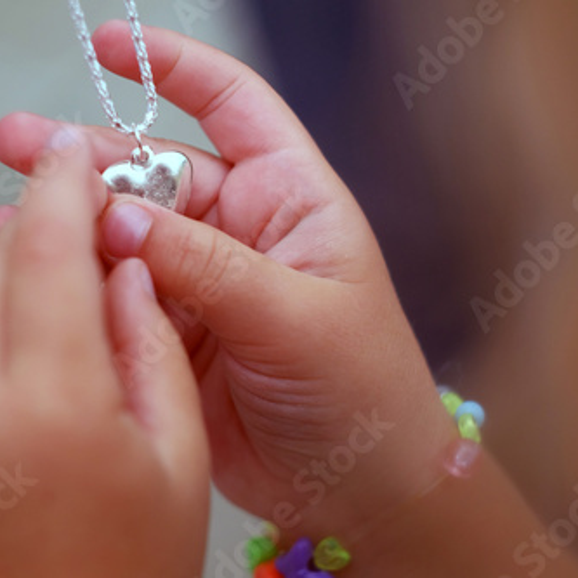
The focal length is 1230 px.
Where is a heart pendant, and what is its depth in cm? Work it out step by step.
Location: (153, 177)
Edge pixels: (105, 172), (191, 183)
Span in the image = √((191 − 105)² + (183 − 172)²) = 87 px
True span ≈ 1.6 cm
Depth = focal length × true span ÷ span in the image = 1230 × 1.6 ÷ 87 = 22.6 cm
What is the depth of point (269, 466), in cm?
25.6
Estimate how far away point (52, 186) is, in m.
0.191
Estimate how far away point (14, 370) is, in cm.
18.0
